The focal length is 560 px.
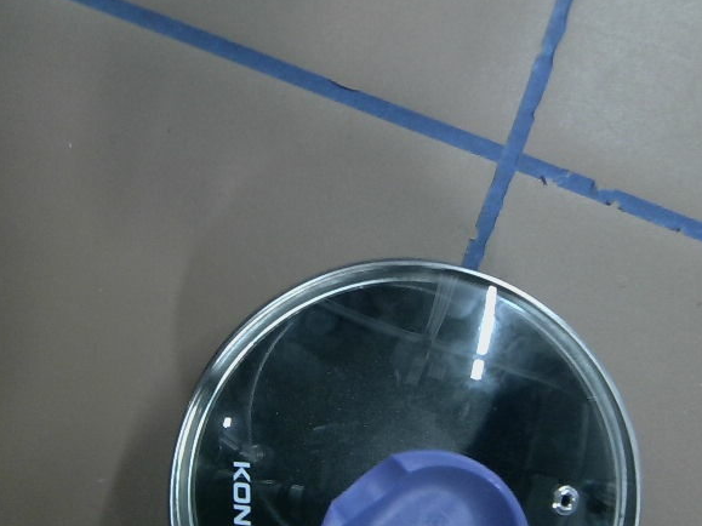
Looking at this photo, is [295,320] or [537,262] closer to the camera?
[295,320]

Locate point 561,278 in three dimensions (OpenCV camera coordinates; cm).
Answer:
(11.3, 0.8, 30.1)

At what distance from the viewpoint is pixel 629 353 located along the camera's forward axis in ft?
0.99

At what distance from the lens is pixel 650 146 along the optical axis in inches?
11.85

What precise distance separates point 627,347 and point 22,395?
1.058 ft

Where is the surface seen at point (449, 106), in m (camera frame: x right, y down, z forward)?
(0.053, -0.084, 0.301)

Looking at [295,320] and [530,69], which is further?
[530,69]

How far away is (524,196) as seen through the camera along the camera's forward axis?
30.1 cm

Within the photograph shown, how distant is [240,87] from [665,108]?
0.23 meters

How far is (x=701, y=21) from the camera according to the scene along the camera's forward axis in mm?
302

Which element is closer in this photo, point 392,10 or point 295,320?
point 295,320

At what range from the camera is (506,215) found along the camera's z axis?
0.30 metres

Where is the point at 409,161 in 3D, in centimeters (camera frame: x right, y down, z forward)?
(3.1, -5.4, 30.1)

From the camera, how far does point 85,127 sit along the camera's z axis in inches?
11.82

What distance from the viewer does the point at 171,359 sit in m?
0.30

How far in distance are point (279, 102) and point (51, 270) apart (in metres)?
0.15

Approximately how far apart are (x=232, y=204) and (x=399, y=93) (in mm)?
107

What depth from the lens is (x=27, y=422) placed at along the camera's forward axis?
298 mm

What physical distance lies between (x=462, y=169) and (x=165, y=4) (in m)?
0.18

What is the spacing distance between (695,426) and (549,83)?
202mm

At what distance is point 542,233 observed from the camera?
30.1 centimetres
